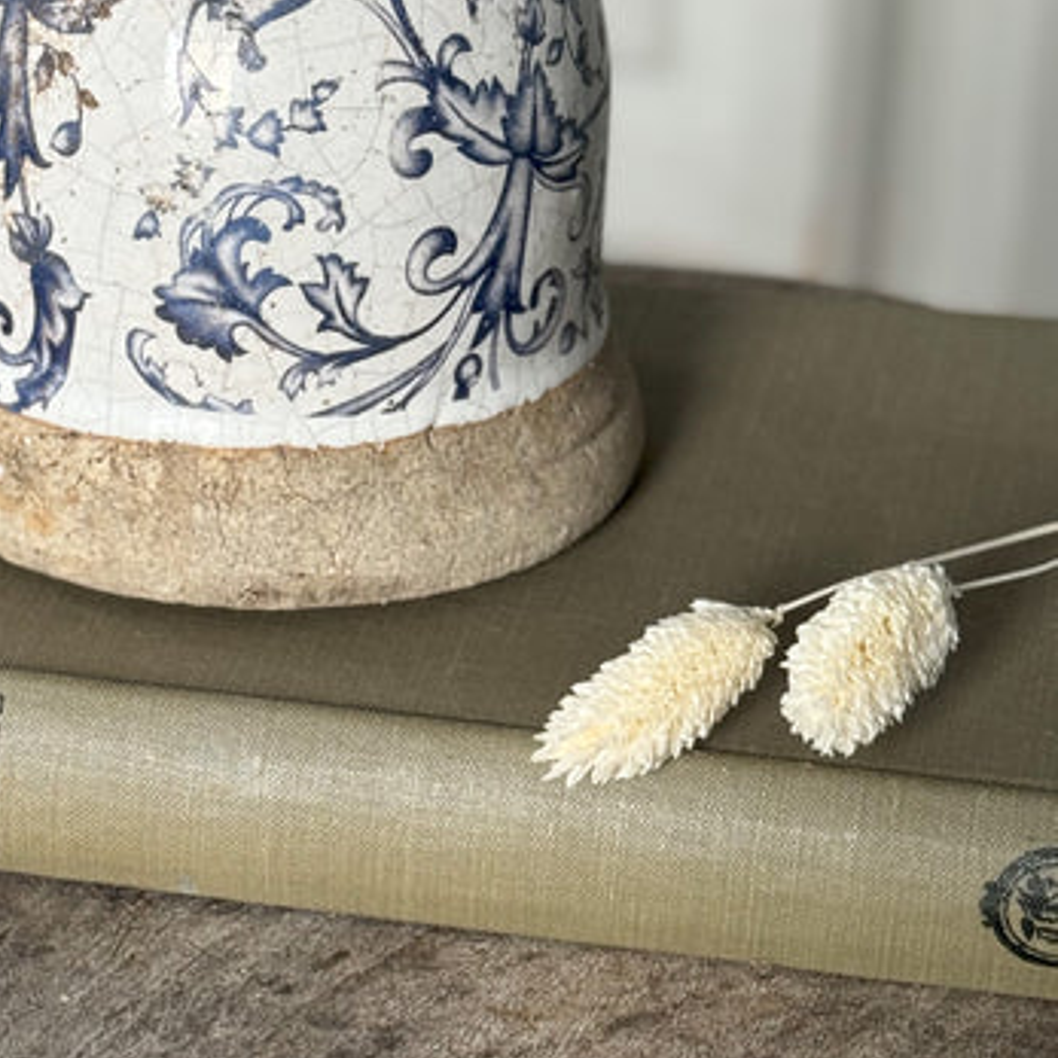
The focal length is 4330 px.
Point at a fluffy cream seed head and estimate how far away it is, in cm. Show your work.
Location: (657, 693)
Endpoints: (547, 772), (772, 614)
Apparent size = sqrt((772 - 547)**2 + (772 - 614)**2) = 275 px
Real size ~ 4.0 cm
Depth = focal length * real size / apparent size = 4330 * 4.0 / 275 = 63.0 cm
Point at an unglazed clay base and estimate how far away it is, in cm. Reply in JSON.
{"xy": [263, 495], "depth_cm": 65.6}
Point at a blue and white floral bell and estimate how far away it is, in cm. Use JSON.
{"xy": [266, 181], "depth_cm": 63.5}
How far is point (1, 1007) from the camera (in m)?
0.621
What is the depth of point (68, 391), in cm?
65.9
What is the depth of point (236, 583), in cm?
65.8
